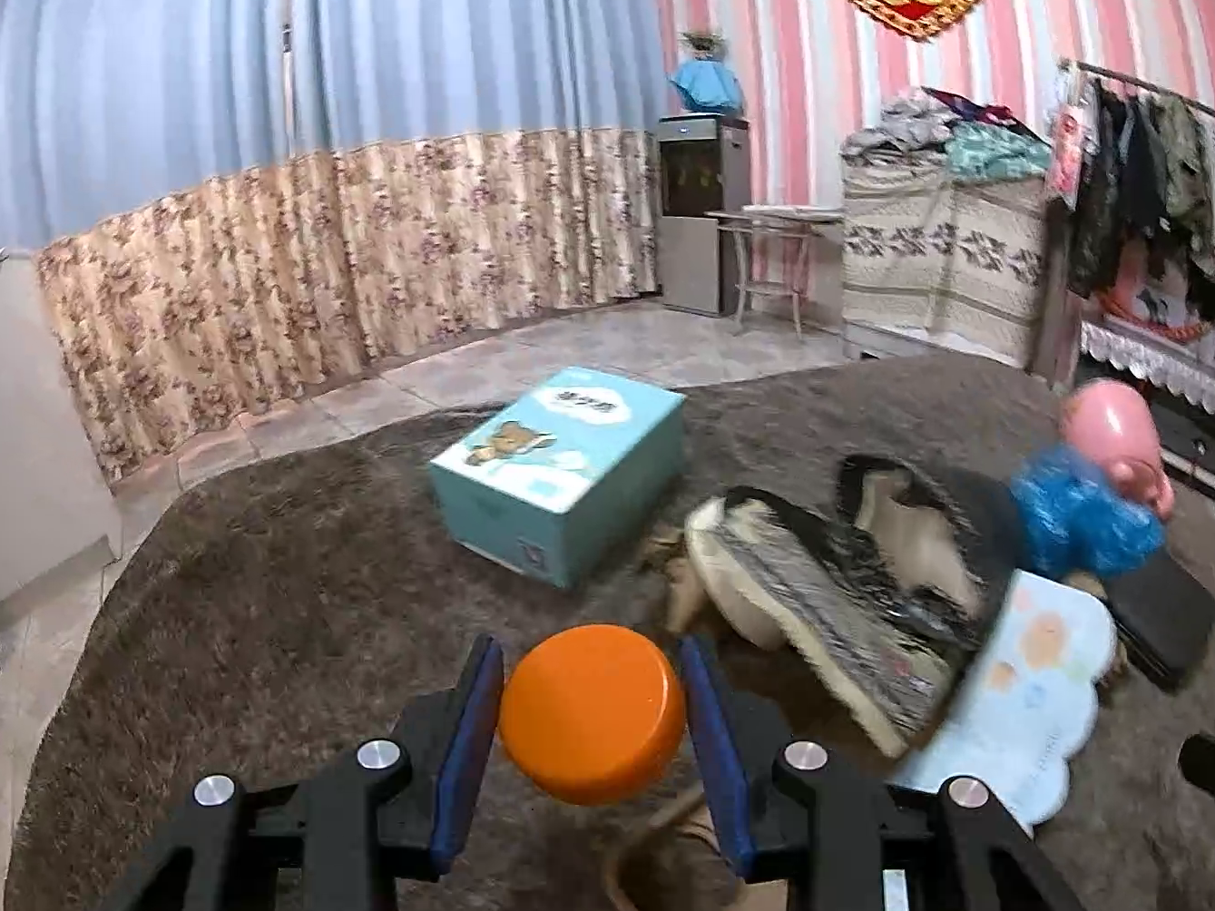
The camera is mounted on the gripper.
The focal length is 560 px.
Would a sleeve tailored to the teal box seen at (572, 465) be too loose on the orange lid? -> yes
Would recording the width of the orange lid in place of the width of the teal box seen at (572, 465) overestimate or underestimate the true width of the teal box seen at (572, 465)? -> underestimate
